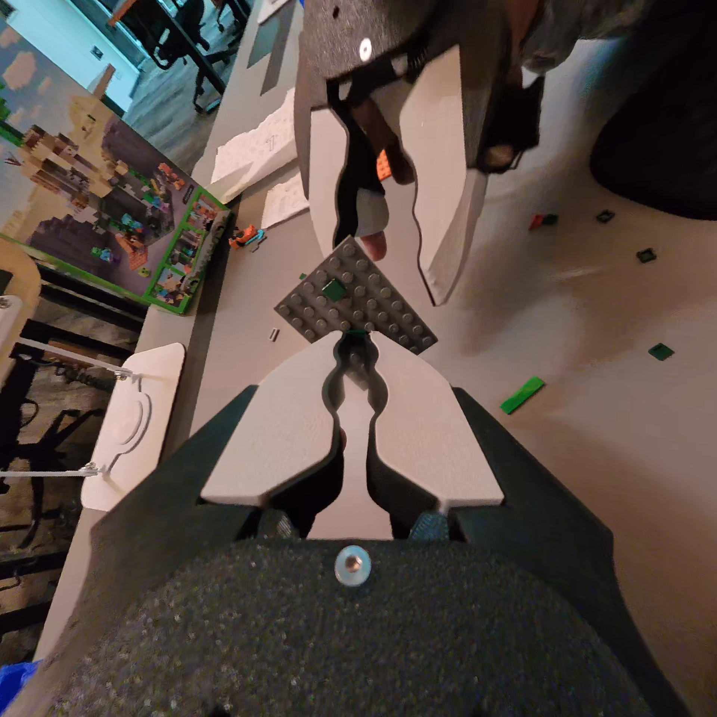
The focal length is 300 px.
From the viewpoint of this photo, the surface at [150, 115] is 152 inches away.
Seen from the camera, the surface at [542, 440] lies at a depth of 8 inches.
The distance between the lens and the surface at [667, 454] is 7 inches.
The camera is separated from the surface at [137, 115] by 162 inches.
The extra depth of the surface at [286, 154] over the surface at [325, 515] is 7 inches.
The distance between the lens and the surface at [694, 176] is 7 inches.
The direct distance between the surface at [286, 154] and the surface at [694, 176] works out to 17 inches.
